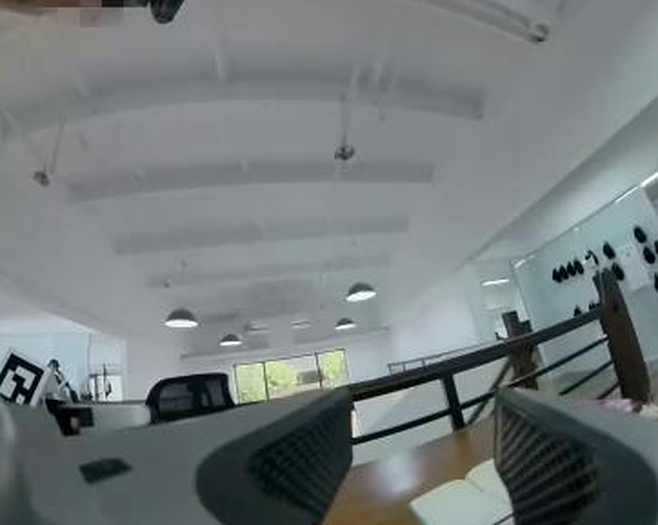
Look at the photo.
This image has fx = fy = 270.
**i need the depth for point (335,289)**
683 cm.

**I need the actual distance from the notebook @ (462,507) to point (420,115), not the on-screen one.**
342 cm.

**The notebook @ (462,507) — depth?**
40 cm.

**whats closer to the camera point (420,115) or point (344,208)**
Point (420,115).

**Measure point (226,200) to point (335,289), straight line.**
356 cm.

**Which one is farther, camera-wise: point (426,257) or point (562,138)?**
Point (426,257).

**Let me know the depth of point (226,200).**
407 cm.

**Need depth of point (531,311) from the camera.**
377 cm.

